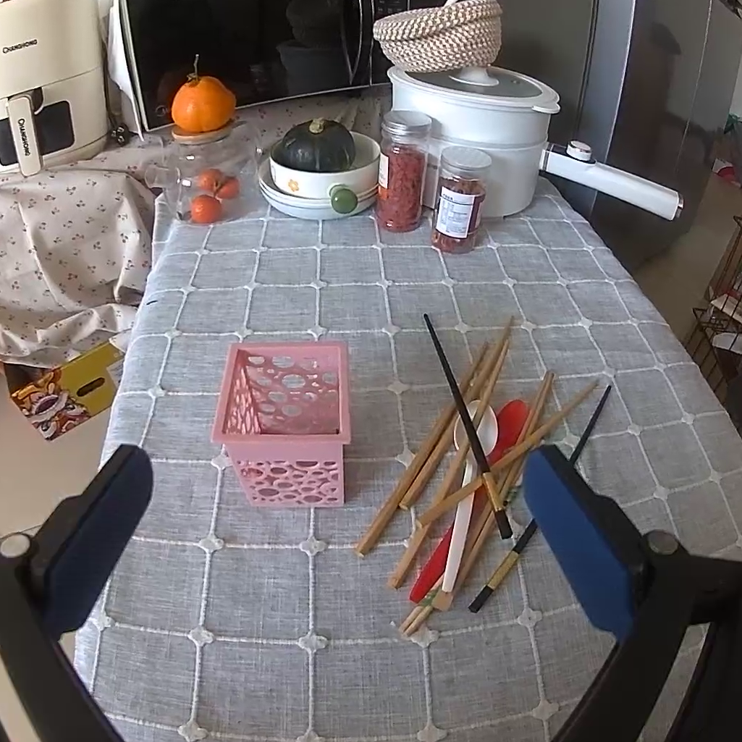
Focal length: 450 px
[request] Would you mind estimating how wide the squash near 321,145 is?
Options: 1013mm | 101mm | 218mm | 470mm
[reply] 101mm
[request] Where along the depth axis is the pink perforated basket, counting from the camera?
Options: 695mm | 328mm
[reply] 328mm
